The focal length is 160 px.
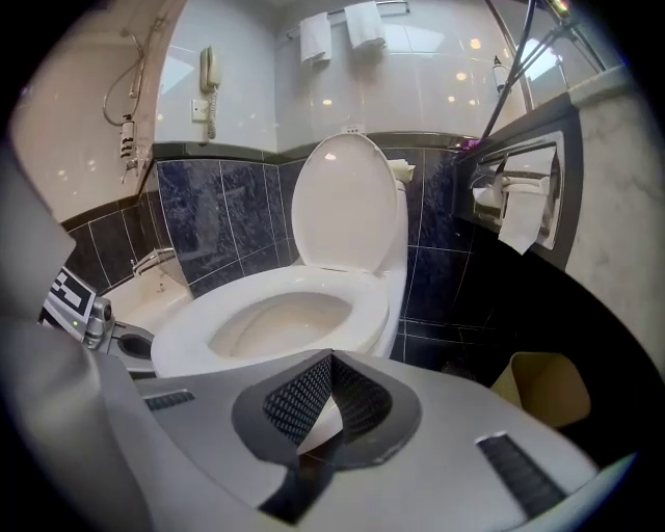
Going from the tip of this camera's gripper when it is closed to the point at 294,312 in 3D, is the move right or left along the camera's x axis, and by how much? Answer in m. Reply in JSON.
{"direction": "left", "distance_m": 0.107}

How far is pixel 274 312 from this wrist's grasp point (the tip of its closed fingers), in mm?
346

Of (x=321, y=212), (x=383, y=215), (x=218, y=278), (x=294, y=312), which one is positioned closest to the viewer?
(x=383, y=215)

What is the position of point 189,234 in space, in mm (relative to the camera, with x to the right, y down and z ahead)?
(-476, -125, 407)

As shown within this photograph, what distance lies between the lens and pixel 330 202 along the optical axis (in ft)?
1.549

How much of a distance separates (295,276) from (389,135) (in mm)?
640

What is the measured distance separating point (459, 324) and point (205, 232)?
1.220 meters

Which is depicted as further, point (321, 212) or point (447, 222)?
point (447, 222)

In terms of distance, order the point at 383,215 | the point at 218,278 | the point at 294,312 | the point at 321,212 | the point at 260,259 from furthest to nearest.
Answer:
1. the point at 260,259
2. the point at 218,278
3. the point at 321,212
4. the point at 294,312
5. the point at 383,215

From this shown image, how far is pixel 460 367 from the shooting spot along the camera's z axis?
49.2cm

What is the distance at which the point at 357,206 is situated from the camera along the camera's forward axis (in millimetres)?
441

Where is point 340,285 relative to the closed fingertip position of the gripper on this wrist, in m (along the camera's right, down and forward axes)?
(0.026, -0.017, 0.310)

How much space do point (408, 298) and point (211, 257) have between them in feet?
2.926

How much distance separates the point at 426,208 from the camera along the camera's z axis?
551 millimetres

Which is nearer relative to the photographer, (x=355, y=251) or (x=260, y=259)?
(x=355, y=251)

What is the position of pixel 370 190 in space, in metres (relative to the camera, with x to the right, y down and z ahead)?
(0.108, -0.234, 0.417)

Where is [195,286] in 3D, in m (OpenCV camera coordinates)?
(-0.485, 0.051, 0.450)

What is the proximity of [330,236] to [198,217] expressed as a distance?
46.3 cm

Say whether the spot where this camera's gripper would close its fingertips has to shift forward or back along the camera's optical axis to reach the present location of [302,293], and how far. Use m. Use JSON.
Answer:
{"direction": "forward", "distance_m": 0.331}

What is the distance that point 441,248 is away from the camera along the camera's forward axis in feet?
1.933

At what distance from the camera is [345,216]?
463 mm

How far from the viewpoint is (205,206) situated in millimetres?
437

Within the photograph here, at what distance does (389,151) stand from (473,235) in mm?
480

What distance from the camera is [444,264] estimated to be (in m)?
0.609

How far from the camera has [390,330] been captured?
0.287 metres

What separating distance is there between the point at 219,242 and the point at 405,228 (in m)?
0.688

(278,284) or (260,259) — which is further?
(260,259)
